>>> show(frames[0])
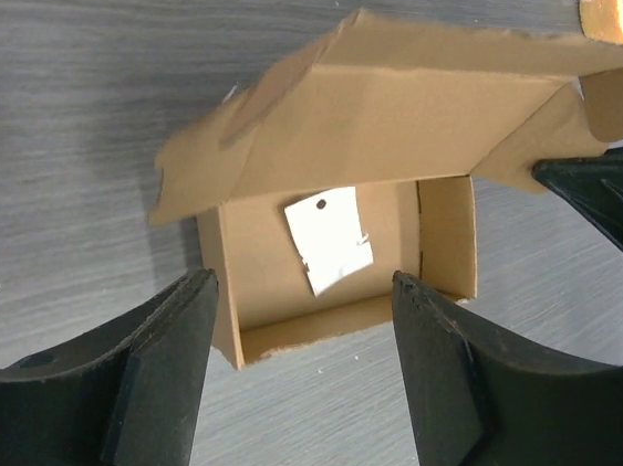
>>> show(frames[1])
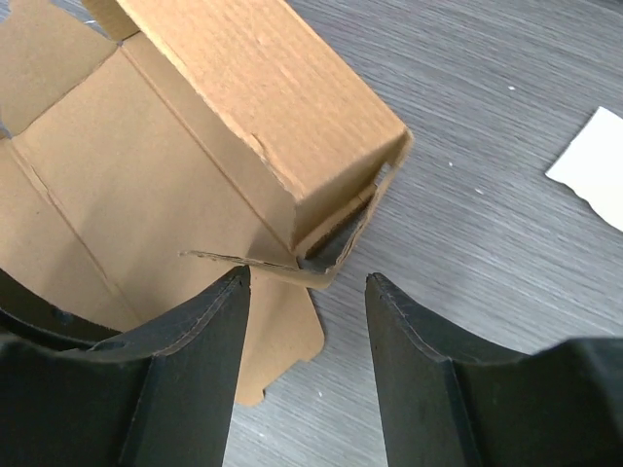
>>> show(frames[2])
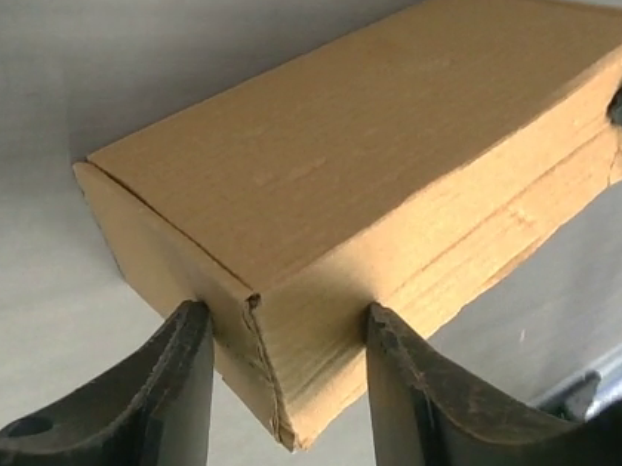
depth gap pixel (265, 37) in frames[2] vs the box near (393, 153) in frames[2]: 45 mm
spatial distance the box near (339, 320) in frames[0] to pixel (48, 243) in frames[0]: 178 mm
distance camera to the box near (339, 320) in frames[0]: 293 mm
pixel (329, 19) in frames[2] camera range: 217 mm
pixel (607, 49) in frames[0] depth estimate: 166 mm
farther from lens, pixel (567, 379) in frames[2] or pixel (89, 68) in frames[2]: pixel (567, 379) in frames[2]
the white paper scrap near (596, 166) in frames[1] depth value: 201 mm
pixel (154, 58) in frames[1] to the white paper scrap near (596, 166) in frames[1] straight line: 262 mm
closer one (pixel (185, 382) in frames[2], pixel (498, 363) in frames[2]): pixel (185, 382) in frames[2]
